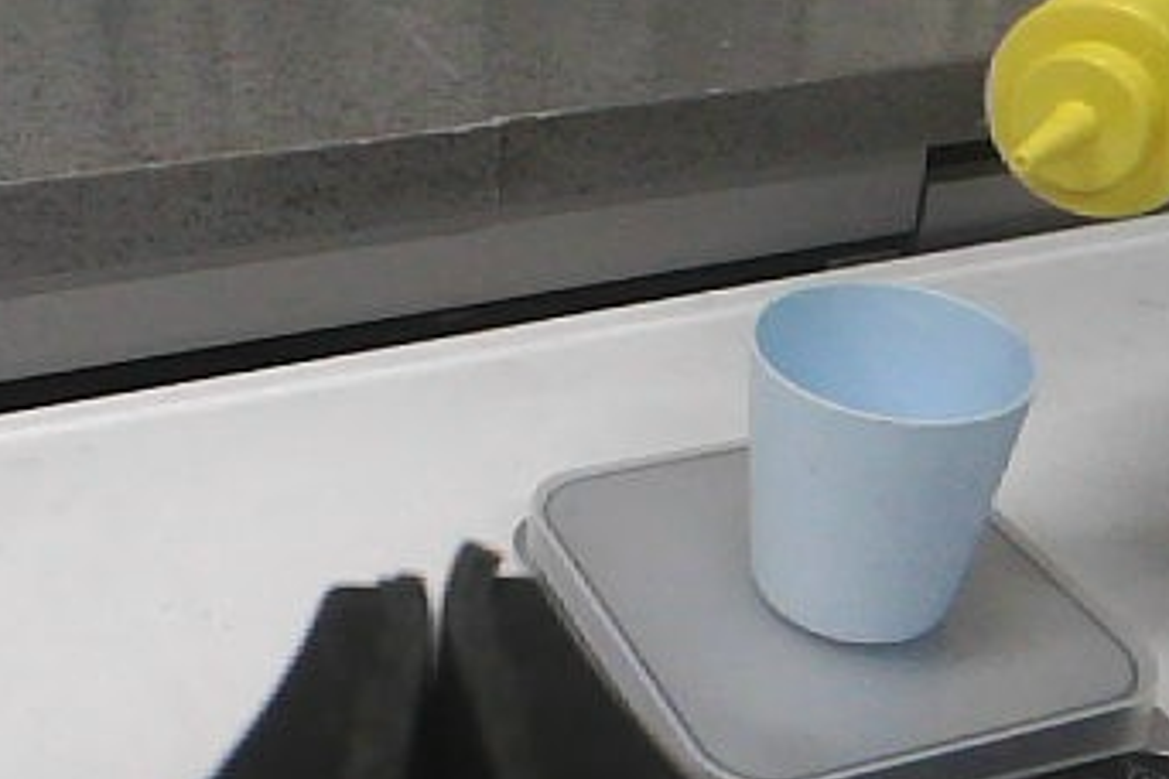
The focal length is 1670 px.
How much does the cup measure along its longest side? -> approximately 10.1 cm
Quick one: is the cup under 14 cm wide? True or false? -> true
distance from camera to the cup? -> approximately 48.9 cm
